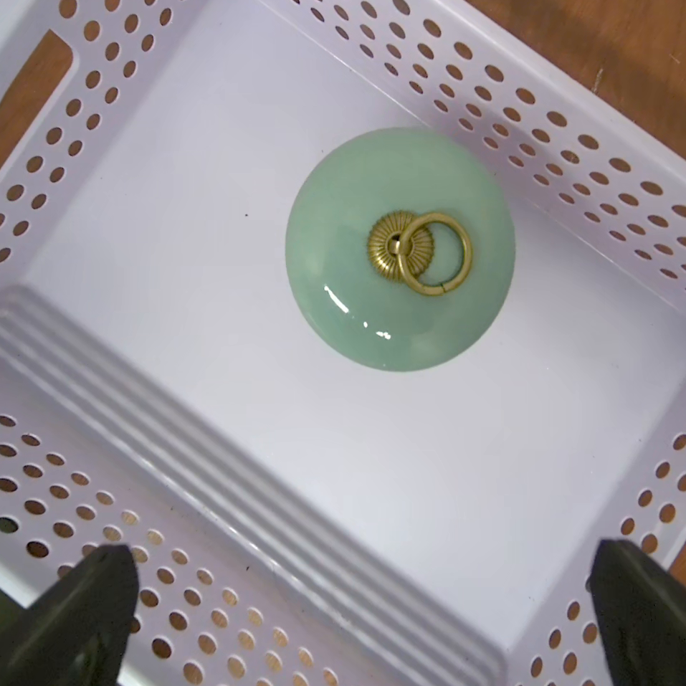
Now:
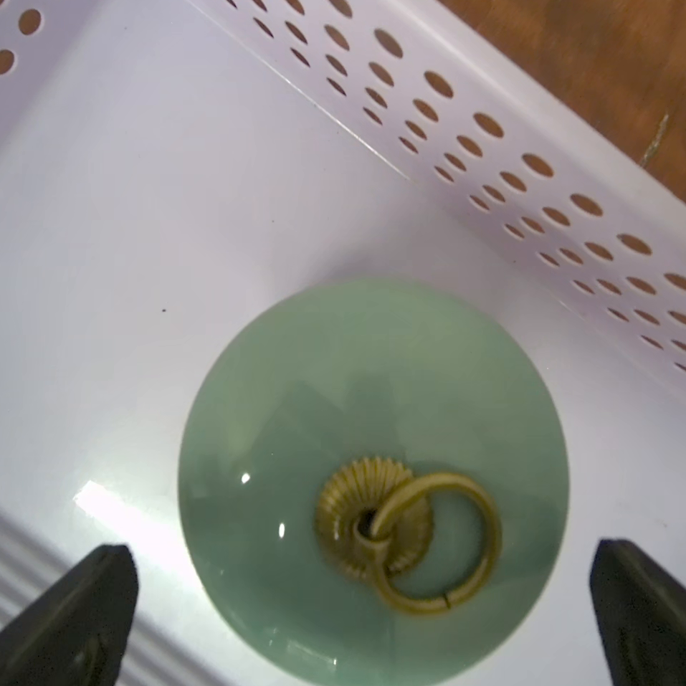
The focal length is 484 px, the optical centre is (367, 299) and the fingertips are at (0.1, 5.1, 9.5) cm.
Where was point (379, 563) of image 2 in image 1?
[405, 262]
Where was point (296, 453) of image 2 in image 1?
[354, 228]
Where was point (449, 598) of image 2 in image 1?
[445, 287]
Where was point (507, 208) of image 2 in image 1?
[483, 120]
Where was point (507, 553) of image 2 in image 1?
[478, 263]
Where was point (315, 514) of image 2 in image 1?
[368, 249]
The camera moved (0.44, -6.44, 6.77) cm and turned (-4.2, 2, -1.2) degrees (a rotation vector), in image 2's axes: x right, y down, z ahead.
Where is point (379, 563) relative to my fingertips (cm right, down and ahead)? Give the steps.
Same point in image 1: (405, 262)
Lens distortion: small
With the camera's turn undone = (405, 262) rotated by (4.2, -2, 1.2) degrees = (389, 227)
Parallax in y = 227 - 563 = -336 px
Pixels from centre = 227 - 299 = -72 px
Depth = (focal length * move down - pixels from centre * move ahead) / parallax = (484 * (-6.44) - (-72) * 6.77) / (-336) = (-3116.96 - (-487.44)) / (-336) = -2629.52 / (-336) = 7.8 cm
Right of the camera ≈ 0.2 cm
Down from the camera ≈ 4.0 cm
From the fingertips = (right, down, depth) - fingertips = (0.2, 4.0, 7.8) - (0.1, 5.1, 9.5) = (0.1, -1.1, -1.7) cm
If I closed now, would that point be between the fingertips? maybe
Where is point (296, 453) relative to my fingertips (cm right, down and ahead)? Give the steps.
Same point in image 1: (354, 228)
Lens distortion: small
With the camera's turn undone = (354, 228) rotated by (4.2, -2, 1.2) degrees = (339, 191)
Parallax in y = 191 - 453 = -262 px
Pixels from centre = 191 - 299 = -108 px
Depth = (focal length * move down - pixels from centre * move ahead) / parallax = (484 * (-6.44) - (-108) * 6.77) / (-262) = (-3116.96 - (-731.16)) / (-262) = -2385.8 / (-262) = 9.1 cm
Right of the camera ≈ -1.3 cm
Down from the camera ≈ 2.7 cm
From the fingertips = (right, down, depth) - fingertips = (-1.3, 2.7, 9.1) - (0.1, 5.1, 9.5) = (-1.4, -2.4, -0.4) cm
If I closed now, would that point be between the fingertips? no
